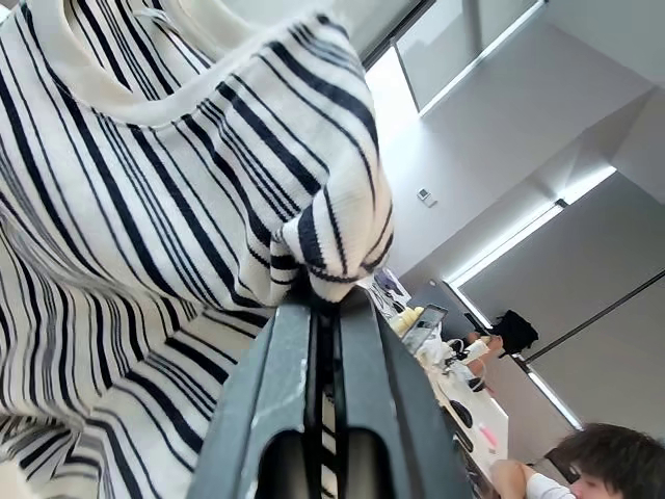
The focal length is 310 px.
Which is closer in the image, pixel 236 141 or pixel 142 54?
pixel 236 141

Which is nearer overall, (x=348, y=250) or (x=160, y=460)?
(x=348, y=250)

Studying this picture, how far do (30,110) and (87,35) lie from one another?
3.9 cm

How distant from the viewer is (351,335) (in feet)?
0.223

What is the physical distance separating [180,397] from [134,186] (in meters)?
0.078

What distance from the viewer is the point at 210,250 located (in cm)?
10.8

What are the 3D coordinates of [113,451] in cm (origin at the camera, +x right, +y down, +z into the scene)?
(-7.9, 6.7, 11.5)

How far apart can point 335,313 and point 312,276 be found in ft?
0.035

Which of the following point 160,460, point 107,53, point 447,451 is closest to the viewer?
point 447,451

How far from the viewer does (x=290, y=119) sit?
0.094 m

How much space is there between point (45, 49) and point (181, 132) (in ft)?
0.239

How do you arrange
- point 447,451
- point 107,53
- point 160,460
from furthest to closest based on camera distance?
point 107,53
point 160,460
point 447,451

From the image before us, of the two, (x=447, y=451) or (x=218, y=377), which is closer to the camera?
(x=447, y=451)

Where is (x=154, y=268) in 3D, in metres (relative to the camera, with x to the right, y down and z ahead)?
(-0.063, 0.000, 0.113)

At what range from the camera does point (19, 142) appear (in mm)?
119

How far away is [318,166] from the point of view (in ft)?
0.287

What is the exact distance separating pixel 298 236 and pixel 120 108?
10.8 cm

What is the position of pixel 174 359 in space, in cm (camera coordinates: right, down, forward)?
(-5.9, 3.4, 11.9)

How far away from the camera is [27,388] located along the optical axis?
0.144 meters

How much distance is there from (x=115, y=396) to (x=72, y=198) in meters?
0.079

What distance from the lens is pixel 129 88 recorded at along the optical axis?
0.130 meters

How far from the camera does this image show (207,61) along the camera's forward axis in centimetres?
13.0

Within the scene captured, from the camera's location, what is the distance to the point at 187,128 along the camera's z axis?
11.4 cm
